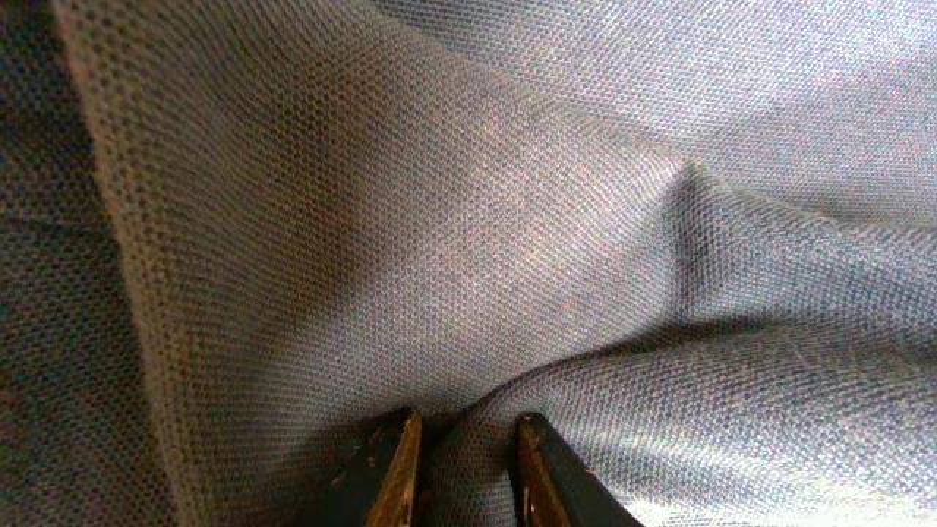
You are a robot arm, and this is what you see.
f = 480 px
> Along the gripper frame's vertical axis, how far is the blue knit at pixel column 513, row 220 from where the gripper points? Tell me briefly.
Offset is 4.3 centimeters up.
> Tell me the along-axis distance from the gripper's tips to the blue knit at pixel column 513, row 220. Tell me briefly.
0.7 centimeters along the approach axis.
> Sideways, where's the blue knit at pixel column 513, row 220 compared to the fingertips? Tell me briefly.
My estimate is 0.8 centimeters to the right.
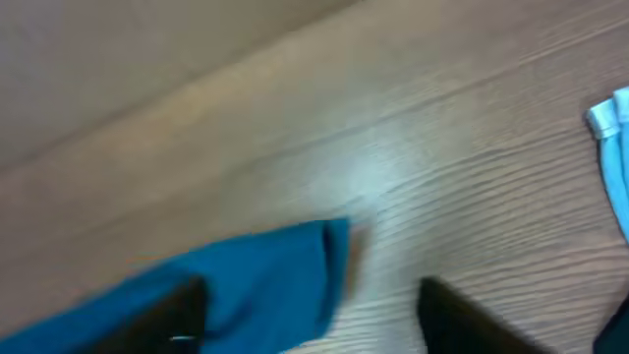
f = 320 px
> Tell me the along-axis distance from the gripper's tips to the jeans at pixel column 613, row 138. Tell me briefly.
24.5 centimeters along the approach axis.
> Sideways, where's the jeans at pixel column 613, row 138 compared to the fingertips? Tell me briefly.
My estimate is 31.2 centimeters to the right.
